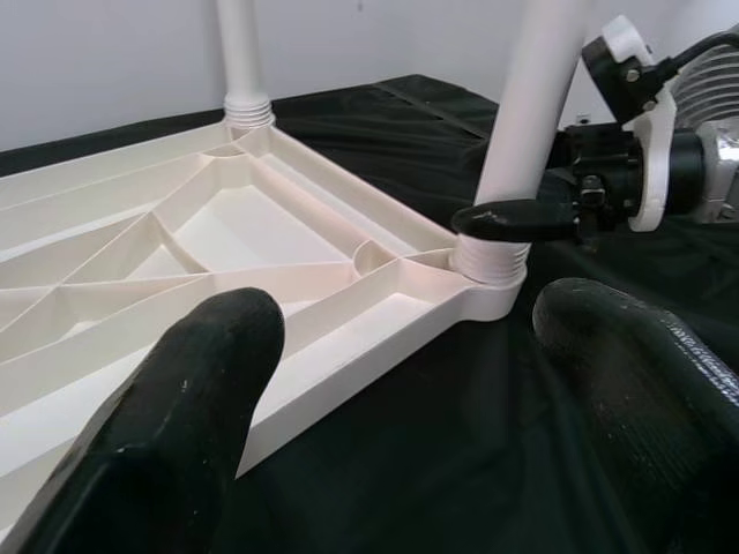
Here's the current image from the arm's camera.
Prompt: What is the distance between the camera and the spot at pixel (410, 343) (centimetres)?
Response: Approx. 25.5 centimetres

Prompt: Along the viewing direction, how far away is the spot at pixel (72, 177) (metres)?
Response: Approx. 0.344 metres

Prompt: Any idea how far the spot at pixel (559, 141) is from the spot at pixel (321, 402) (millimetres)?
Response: Approx. 203 millimetres

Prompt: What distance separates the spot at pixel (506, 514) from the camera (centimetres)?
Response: Approx. 19.0 centimetres

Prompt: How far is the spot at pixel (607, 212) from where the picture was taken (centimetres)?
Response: Approx. 24.5 centimetres

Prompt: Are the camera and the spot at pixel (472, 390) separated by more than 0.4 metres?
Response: No

